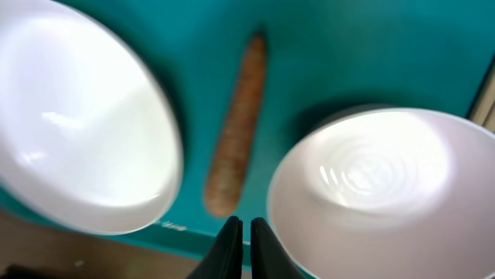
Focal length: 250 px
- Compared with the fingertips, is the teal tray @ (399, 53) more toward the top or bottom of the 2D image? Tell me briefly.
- The teal tray @ (399, 53) is closer to the top edge than the fingertips.
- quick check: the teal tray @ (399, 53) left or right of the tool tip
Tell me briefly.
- Right, no doubt.
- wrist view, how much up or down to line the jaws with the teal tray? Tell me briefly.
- Looks like 2.2 inches up.
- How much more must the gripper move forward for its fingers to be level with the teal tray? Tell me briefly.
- 3.2 inches.
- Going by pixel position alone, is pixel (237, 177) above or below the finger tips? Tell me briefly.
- In the image, pixel (237, 177) is above the finger tips.
